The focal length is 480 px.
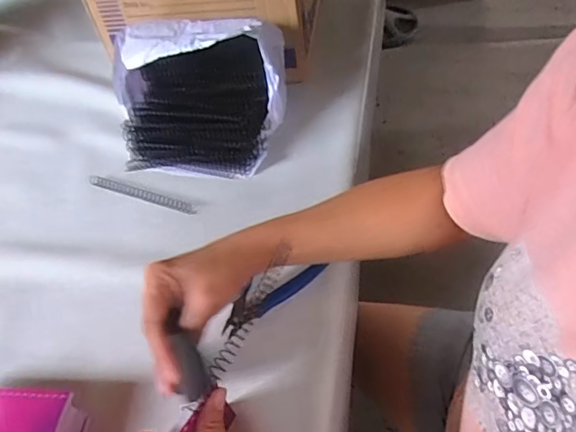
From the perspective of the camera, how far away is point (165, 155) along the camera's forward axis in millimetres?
581

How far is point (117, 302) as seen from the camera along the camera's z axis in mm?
476

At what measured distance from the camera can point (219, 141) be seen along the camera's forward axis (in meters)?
0.56

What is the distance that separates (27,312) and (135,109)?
10.47 inches

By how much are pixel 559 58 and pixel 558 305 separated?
0.14 m

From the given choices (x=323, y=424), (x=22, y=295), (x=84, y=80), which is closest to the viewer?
(x=323, y=424)

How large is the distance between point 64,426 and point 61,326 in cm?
12.1

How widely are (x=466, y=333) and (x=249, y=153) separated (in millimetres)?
325

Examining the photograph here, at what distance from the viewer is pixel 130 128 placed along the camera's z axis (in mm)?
581

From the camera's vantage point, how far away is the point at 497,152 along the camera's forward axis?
1.113 ft

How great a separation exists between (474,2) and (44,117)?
2.17 metres

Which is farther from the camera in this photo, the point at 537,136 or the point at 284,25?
the point at 284,25

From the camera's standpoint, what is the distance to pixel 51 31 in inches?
33.66

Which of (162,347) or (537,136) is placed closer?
(537,136)

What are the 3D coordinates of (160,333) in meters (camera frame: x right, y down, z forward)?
(-0.090, 0.083, 0.342)

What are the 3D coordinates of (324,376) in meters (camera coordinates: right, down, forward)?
(0.031, 0.136, 0.409)

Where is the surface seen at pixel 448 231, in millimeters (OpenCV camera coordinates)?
(137, 13, 414)

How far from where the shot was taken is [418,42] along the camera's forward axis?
209.5 centimetres

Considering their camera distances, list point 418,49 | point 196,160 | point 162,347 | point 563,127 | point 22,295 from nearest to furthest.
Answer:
point 563,127, point 162,347, point 22,295, point 196,160, point 418,49

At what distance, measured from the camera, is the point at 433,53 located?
1983 mm

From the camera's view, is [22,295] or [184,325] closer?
[184,325]

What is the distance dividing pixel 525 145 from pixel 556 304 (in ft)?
0.36

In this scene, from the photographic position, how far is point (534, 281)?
261 millimetres
